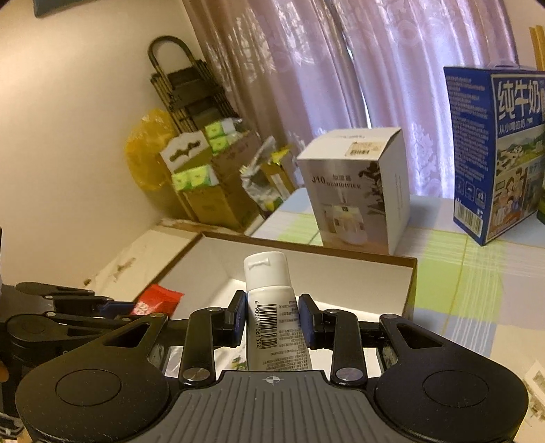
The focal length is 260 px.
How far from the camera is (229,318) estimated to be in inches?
3.81

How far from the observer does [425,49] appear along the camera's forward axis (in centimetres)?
84.8

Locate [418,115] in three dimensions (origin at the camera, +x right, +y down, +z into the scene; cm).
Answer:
(71.6, -53.1, 107.1)

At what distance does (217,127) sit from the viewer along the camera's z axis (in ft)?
4.33

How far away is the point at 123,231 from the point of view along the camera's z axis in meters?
1.46

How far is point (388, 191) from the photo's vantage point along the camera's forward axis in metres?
0.33

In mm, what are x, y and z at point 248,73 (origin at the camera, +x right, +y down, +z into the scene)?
(-155, -961, 1504)

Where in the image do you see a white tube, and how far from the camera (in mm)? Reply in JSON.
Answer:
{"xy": [273, 309], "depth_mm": 116}

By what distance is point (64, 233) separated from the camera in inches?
46.01

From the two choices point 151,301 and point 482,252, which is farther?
point 482,252

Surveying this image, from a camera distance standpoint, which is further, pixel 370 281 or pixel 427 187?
pixel 427 187

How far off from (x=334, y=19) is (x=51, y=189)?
1728 millimetres

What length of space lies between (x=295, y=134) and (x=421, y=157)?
786 mm

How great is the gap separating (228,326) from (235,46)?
1781 mm

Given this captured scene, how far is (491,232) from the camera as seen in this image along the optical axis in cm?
31.3

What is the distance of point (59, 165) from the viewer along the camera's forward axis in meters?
1.09

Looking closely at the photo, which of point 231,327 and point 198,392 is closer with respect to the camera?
point 198,392

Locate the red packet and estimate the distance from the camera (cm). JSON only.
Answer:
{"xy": [155, 300], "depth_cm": 21.2}

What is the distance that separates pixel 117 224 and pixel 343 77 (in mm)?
1535
